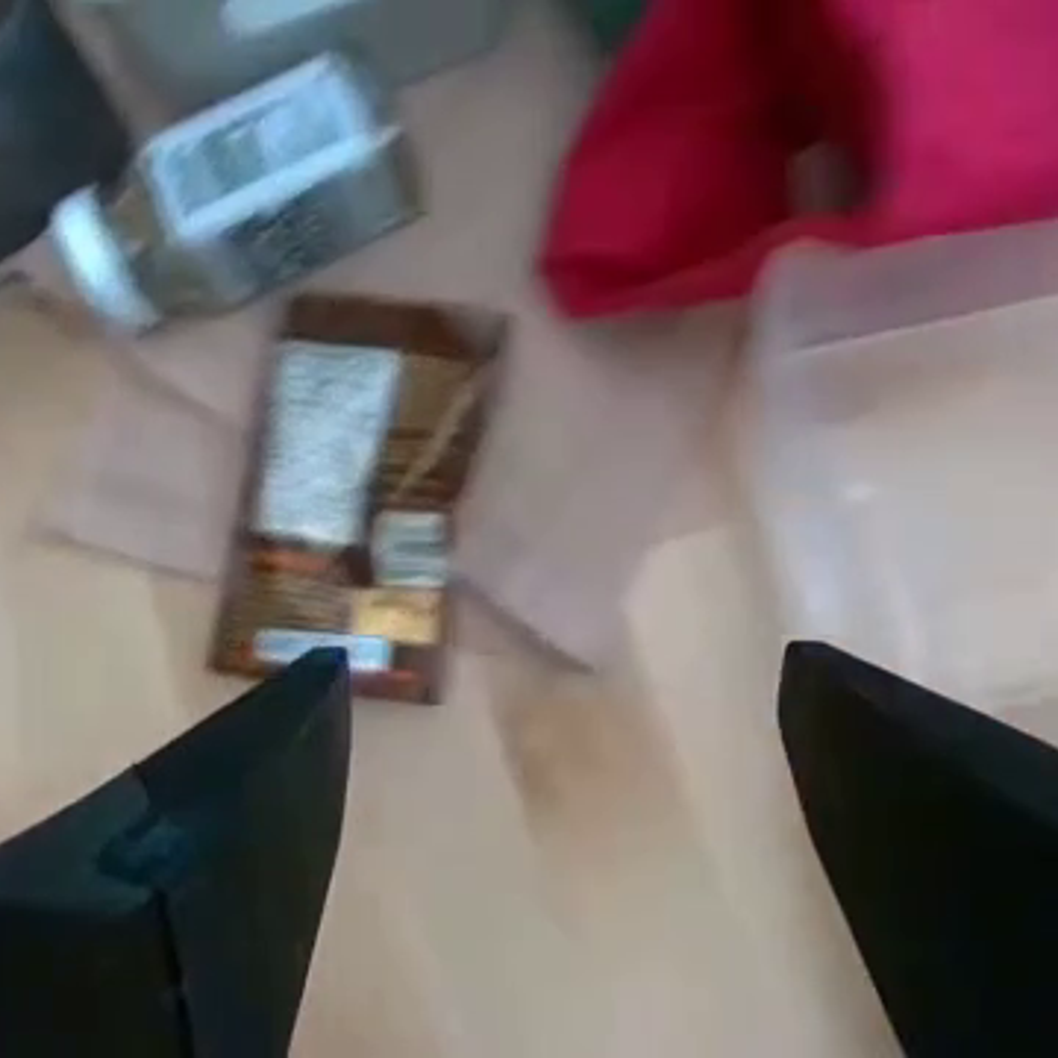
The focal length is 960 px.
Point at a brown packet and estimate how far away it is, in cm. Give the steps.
Location: (380, 365)
Opposite edges: (249, 472), (454, 509)
Span in pixels = √((454 - 249)² + (509 - 472)²) = 208 px
Real span ≈ 6.8 cm
Depth = focal length · real span / span in pixels = 960 · 6.8 / 208 = 31.4 cm
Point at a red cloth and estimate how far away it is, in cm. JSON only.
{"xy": [1015, 113], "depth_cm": 20.8}
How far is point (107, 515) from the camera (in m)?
0.31
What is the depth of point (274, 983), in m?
0.08
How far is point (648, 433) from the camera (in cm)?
29.9
